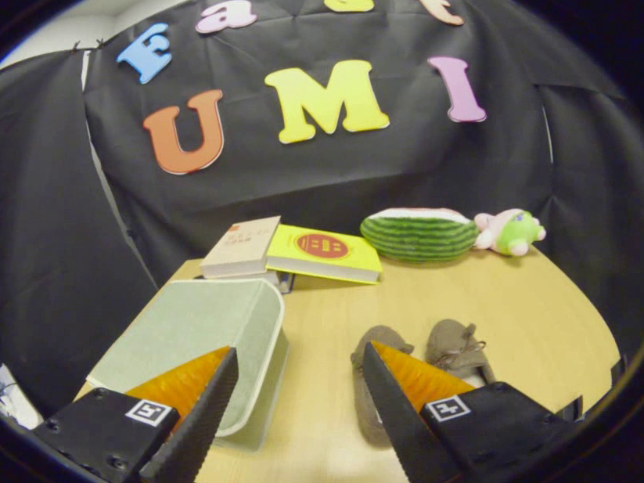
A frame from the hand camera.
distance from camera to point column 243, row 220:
85 cm
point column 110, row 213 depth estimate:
77 cm
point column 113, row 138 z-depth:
67 cm
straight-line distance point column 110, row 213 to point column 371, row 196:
104 cm
